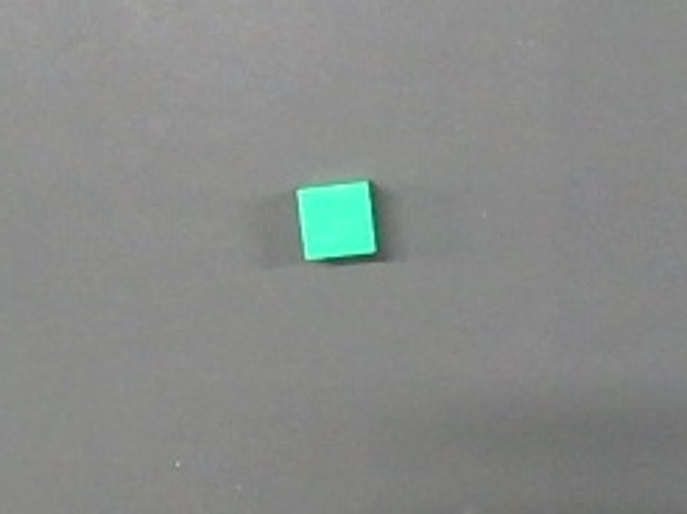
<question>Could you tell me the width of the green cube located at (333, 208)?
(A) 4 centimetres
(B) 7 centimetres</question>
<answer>A</answer>
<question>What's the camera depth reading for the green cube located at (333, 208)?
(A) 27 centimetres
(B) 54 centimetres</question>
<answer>B</answer>
